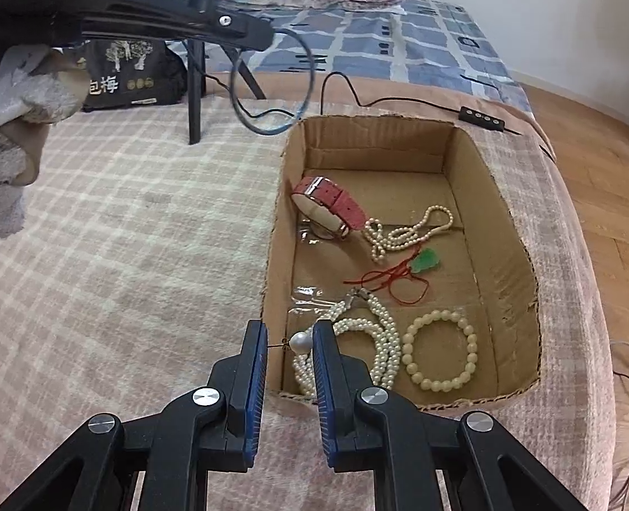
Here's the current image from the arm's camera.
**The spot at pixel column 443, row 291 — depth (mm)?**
roughly 261 mm

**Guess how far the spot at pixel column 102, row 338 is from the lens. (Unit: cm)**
roughly 24.1 cm

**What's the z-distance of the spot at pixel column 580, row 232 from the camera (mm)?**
roughly 324 mm

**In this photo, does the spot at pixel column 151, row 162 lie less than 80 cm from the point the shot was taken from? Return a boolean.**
true

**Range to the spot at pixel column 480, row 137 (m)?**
roughly 0.397 m

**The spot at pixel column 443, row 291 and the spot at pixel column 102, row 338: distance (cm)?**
roughly 28.1 cm

